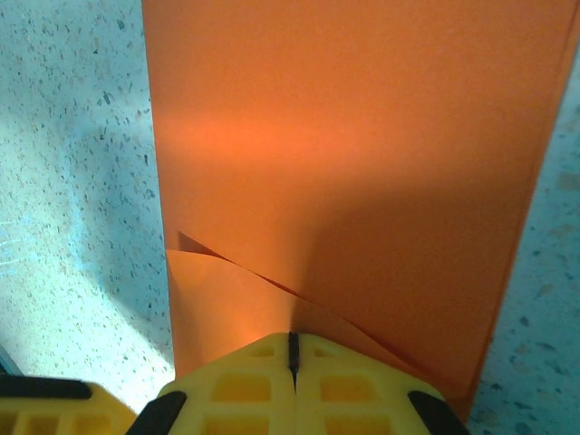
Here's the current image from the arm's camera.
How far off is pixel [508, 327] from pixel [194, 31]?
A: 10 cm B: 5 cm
A
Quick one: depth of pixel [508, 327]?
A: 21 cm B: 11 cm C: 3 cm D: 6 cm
D
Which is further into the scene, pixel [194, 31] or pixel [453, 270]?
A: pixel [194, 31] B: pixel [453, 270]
A
